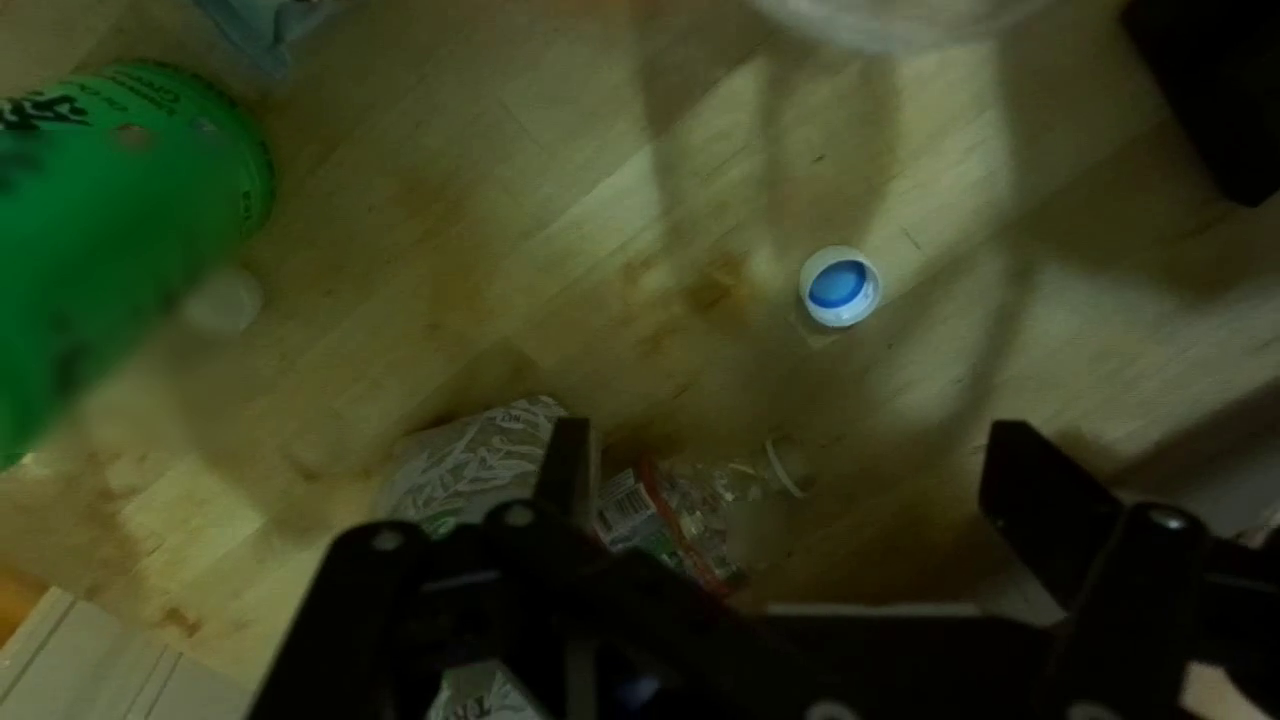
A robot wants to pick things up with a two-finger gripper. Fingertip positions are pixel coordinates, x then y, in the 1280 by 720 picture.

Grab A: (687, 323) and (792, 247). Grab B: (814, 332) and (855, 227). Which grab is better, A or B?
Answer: B

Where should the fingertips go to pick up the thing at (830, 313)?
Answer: [[783, 320], [892, 245]]

